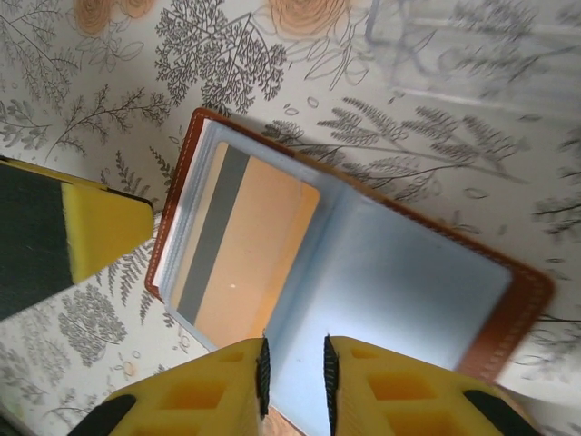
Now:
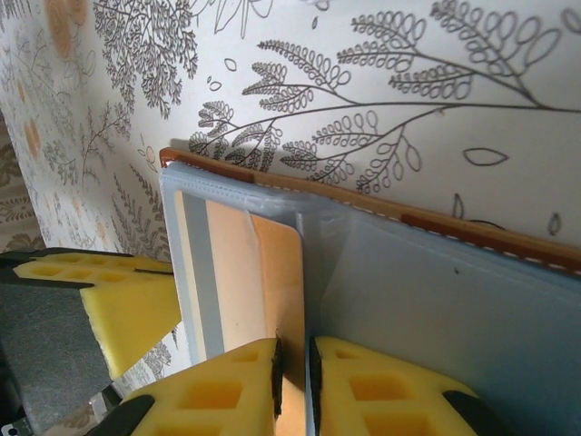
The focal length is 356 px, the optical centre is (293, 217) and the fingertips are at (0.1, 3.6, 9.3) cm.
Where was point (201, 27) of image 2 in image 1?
[292, 71]
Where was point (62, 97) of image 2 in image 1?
[59, 64]
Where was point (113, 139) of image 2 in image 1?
[133, 120]
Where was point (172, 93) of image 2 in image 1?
[239, 104]
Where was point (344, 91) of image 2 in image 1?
[401, 142]
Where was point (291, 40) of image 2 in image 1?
[371, 104]
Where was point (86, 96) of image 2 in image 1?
[108, 75]
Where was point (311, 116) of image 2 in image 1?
[372, 151]
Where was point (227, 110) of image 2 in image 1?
[297, 130]
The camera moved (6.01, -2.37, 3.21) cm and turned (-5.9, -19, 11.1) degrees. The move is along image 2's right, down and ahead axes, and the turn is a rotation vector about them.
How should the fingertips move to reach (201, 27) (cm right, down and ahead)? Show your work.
Same point in image 1: (292, 71)
Lens distortion: small
With the camera's turn undone = (292, 71) rotated by (5.9, 19, -11.1) degrees = (381, 10)
Parallax in x = 381 - 201 = 180 px
Pixels from centre = 381 - 293 = 88 px
Depth = (focal length * move right - pixels from centre * move ahead) / parallax = (356 * 6.01 - 88 * 3.21) / 180 = (2139.56 - 282.48) / 180 = 1857.08 / 180 = 10.3 cm
Right of the camera = (x - centre x) * depth / focal length = (201 - 293) * 10.3 / 356 = -2.7 cm
Down from the camera = (y - centre y) * depth / focal length = (27 - 217) * 10.3 / 356 = -5.5 cm
From the fingertips = (right, down, depth) - fingertips = (-2.7, -5.5, 10.3) - (0.1, 3.6, 9.3) = (-2.8, -9.1, 1.0) cm
Would the fingertips close on that exact spot? no
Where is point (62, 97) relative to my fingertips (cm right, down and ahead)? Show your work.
Same point in image 1: (59, 64)
Lens distortion: small
With the camera's turn undone = (59, 64) rotated by (5.9, 19, -11.1) degrees = (172, 79)
Parallax in x = 172 - 62 = 110 px
Pixels from centre = 172 - 293 = -121 px
Depth = (focal length * move right - pixels from centre * move ahead) / parallax = (356 * 6.01 - (-121) * 3.21) / 110 = (2139.56 - (-388.41)) / 110 = 2527.97 / 110 = 23.0 cm
Right of the camera ~ -15.2 cm
Down from the camera ~ -7.9 cm
From the fingertips = (right, down, depth) - fingertips = (-15.2, -7.9, 23.0) - (0.1, 3.6, 9.3) = (-15.3, -11.5, 13.7) cm
Would the fingertips close on that exact spot? no
